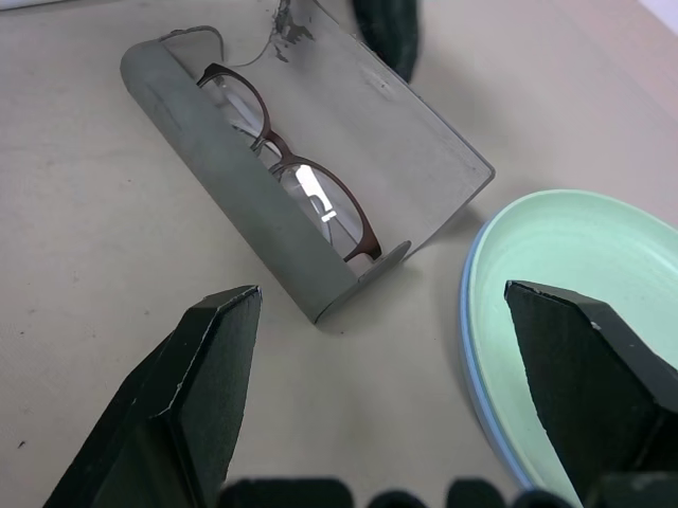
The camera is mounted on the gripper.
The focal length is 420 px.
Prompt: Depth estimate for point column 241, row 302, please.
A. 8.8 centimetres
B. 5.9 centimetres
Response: A.

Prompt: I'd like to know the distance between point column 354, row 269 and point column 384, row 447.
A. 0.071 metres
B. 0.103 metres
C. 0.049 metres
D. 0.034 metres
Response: A.

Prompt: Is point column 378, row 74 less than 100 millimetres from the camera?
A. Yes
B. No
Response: B.

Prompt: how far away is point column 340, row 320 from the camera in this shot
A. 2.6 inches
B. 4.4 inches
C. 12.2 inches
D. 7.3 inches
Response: D.

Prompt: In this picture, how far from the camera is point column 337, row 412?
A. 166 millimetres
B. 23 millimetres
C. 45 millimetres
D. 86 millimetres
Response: A.

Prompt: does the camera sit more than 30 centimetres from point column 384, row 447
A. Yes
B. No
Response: B.

